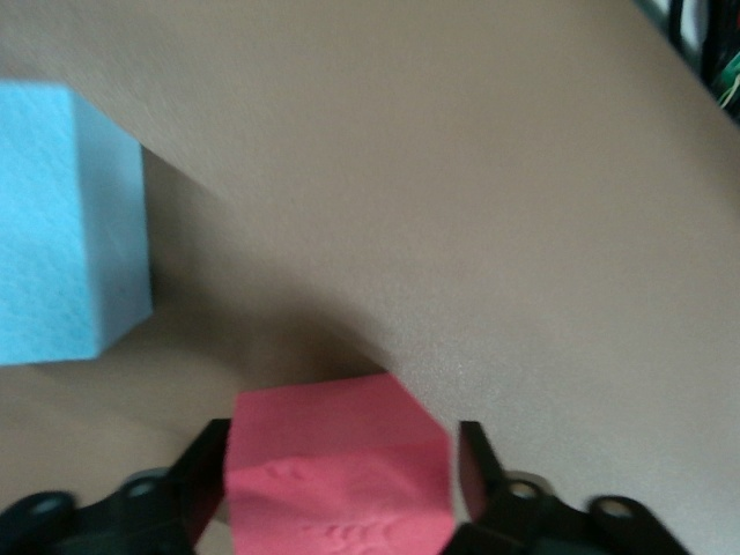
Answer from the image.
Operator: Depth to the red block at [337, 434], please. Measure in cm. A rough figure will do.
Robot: 13
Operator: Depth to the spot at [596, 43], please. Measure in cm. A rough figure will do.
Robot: 19
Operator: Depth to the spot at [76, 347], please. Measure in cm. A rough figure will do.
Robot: 10
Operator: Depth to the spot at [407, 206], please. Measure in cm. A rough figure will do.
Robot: 18
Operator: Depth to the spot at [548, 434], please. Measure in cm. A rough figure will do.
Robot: 20
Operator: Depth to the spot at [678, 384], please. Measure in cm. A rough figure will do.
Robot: 22
